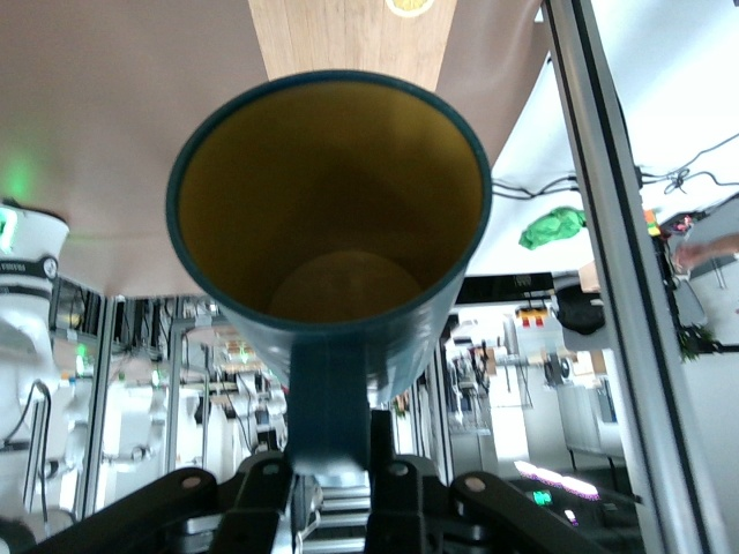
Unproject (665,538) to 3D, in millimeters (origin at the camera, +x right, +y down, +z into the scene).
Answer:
(235, 206, 357)

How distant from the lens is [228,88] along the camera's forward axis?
0.646m

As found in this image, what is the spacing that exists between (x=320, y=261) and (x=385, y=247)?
3.0 centimetres

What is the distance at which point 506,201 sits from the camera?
42.37 inches

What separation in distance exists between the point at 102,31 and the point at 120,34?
20mm

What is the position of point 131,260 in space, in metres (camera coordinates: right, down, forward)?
(-0.694, -0.062, 1.277)

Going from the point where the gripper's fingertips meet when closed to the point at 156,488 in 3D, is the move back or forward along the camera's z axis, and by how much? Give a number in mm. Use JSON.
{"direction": "back", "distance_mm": 57}

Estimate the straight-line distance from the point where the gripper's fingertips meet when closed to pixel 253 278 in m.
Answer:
0.073

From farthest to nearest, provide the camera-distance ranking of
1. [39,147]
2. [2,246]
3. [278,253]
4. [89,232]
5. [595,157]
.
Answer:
[89,232]
[2,246]
[39,147]
[595,157]
[278,253]

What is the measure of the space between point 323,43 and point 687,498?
1.981 ft

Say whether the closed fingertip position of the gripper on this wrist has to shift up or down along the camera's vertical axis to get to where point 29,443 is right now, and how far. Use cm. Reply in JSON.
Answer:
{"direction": "down", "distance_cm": 25.6}

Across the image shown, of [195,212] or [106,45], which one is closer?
[195,212]

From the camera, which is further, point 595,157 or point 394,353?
point 595,157

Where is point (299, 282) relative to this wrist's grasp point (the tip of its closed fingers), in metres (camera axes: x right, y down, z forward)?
(-0.022, -0.062, 0.031)

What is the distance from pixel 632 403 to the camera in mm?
392

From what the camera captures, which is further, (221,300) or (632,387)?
(632,387)

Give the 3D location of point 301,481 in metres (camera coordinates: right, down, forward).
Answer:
(-0.019, 0.054, 0.121)

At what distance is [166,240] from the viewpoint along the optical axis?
1.166 m

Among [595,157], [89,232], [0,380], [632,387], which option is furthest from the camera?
[89,232]

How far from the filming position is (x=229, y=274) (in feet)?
0.490

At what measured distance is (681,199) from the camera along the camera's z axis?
3.732 feet

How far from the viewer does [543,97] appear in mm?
716

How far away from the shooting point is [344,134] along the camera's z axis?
0.151 metres

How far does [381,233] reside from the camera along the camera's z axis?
189mm

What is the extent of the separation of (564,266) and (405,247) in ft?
5.302

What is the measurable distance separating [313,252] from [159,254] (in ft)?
3.953

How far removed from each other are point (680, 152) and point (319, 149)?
40.70 inches
